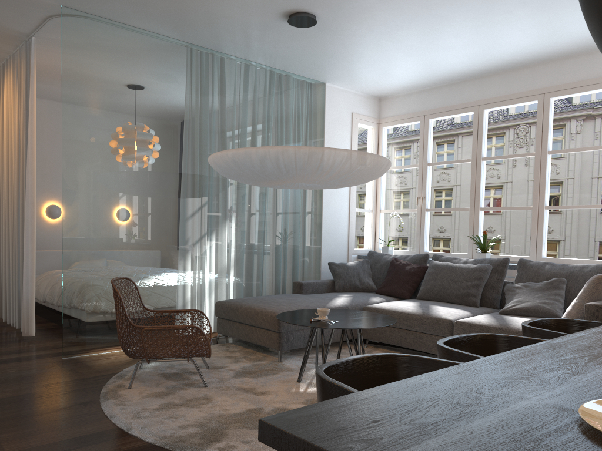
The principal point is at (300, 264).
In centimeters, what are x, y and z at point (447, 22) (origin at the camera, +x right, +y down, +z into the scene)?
(118, -195, 418)

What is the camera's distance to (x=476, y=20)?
4138mm

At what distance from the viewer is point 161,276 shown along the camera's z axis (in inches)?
187

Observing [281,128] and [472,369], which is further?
[281,128]

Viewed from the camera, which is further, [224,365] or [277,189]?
[277,189]

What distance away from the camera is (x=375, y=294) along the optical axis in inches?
214

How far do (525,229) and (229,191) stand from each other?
59.9m

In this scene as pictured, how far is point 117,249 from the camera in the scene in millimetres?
4448

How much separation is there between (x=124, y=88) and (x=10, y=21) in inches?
43.6

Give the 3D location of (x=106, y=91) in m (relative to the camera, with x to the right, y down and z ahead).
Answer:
(-1.61, -1.43, 4.31)

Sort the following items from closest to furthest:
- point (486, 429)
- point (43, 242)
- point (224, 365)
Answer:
point (486, 429) < point (224, 365) < point (43, 242)

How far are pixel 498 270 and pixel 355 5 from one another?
260 cm

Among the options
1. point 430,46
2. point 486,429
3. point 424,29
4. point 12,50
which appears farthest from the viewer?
point 12,50

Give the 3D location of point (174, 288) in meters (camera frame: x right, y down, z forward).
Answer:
(-1.17, 0.22, 4.83)

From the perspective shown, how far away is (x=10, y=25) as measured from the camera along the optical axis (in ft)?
14.7

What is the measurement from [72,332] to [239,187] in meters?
2.08

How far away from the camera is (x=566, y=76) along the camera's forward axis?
4890 mm

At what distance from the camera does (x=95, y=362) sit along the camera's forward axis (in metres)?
4.11

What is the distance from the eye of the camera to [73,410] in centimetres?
302

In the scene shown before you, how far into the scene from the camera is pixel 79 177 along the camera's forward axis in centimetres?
421

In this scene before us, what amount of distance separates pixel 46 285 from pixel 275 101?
315 centimetres

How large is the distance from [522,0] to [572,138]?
2335 inches

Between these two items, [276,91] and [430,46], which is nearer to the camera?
[430,46]
